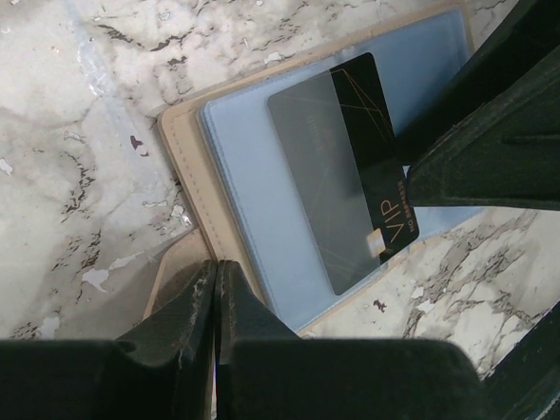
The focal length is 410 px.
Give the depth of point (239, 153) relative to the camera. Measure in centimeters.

approx. 14.7 cm

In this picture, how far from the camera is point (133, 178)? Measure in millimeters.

approx. 133 mm

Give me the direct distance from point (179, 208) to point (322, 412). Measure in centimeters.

approx. 11.9 cm

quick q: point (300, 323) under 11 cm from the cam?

no

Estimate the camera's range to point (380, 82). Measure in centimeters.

approx. 17.7 cm

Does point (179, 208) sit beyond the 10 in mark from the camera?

no

